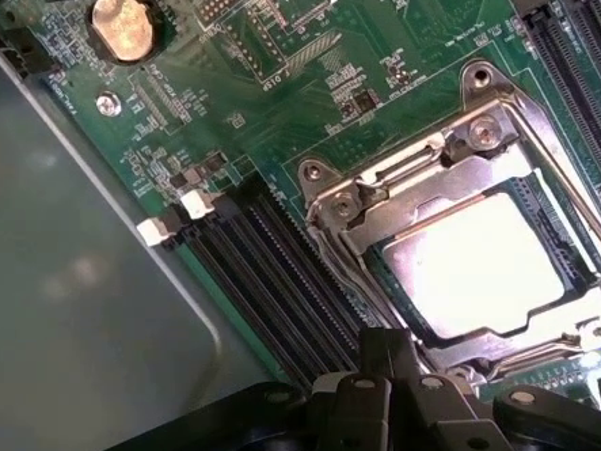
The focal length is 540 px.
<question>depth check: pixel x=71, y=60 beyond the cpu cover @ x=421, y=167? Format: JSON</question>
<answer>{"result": true}</answer>
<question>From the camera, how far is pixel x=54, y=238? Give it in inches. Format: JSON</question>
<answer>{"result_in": 6.4}</answer>
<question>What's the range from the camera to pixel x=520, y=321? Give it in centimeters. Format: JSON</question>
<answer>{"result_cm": 15.7}</answer>
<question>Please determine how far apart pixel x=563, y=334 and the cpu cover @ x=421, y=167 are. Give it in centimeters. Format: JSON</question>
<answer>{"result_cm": 6.7}</answer>
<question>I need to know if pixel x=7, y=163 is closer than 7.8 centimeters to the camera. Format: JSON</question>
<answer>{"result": false}</answer>
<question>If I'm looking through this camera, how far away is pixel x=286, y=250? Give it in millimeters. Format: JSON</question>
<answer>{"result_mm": 175}</answer>
